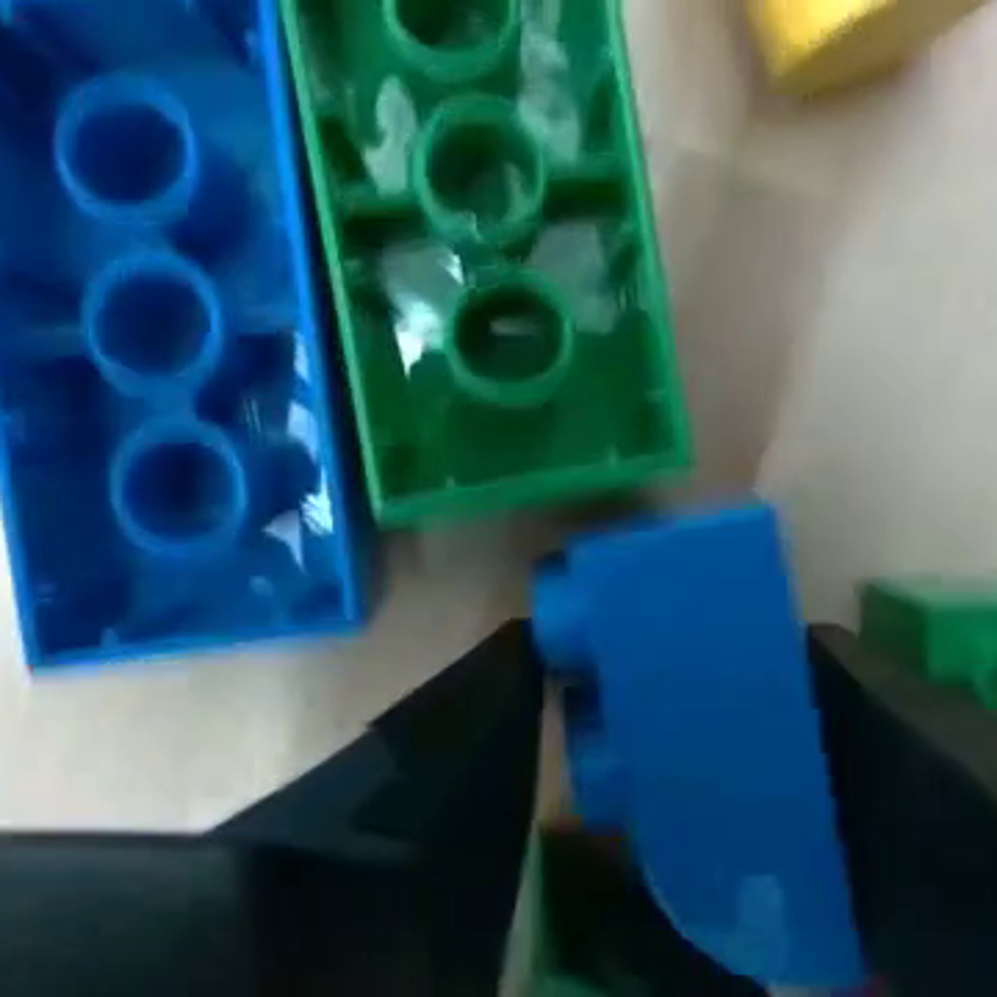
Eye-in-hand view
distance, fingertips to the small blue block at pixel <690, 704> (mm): 32
